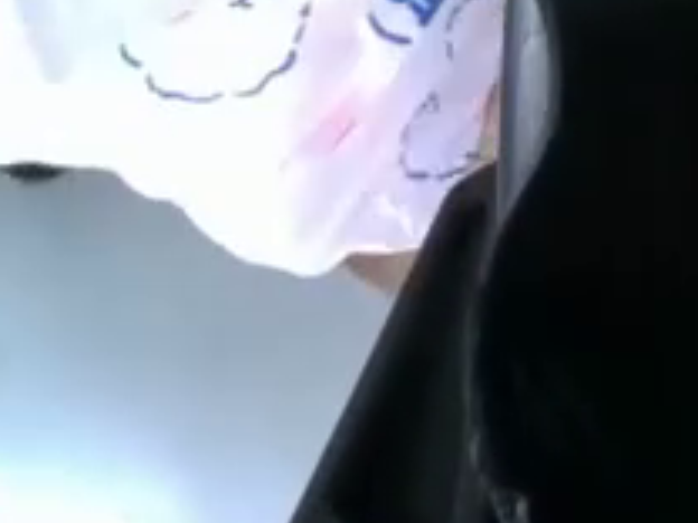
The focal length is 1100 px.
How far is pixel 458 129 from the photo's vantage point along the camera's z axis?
346 millimetres

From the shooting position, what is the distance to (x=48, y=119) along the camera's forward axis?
1.349ft

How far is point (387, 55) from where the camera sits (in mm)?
313

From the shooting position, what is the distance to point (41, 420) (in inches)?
87.49

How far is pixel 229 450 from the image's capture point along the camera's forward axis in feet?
5.76

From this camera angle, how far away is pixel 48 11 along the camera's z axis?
41.0 centimetres

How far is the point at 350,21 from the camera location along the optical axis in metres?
0.31

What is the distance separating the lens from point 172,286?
6.247 feet

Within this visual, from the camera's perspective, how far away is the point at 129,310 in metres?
2.00
